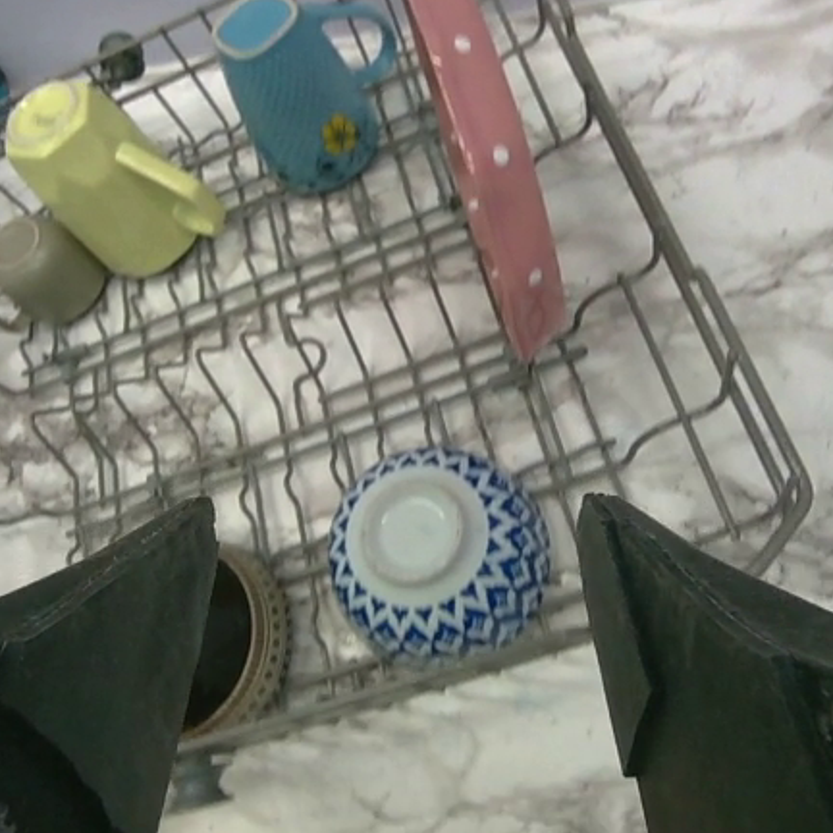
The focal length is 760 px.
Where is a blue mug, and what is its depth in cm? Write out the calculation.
Pixel: (299, 83)
Opposite edges: (287, 185), (310, 4)
Size in pixels = √((310 - 287)² + (185 - 4)²) = 182 px
Physical size ≈ 11.0 cm
Distance from the camera = focal length · physical size / size in pixels = 760 · 11.0 / 182 = 45.9 cm
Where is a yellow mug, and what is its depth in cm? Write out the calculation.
Pixel: (107, 180)
Opposite edges: (65, 226), (147, 137)
Size in pixels = √((147 - 65)² + (226 - 137)²) = 121 px
Physical size ≈ 7.6 cm
Distance from the camera = focal length · physical size / size in pixels = 760 · 7.6 / 121 = 47.7 cm
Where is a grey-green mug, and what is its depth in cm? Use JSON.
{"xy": [45, 267], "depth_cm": 49.4}
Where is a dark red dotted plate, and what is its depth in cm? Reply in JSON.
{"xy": [486, 151], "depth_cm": 27.9}
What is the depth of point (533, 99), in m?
0.506
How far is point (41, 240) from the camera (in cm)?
49.1
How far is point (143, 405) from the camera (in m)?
0.499
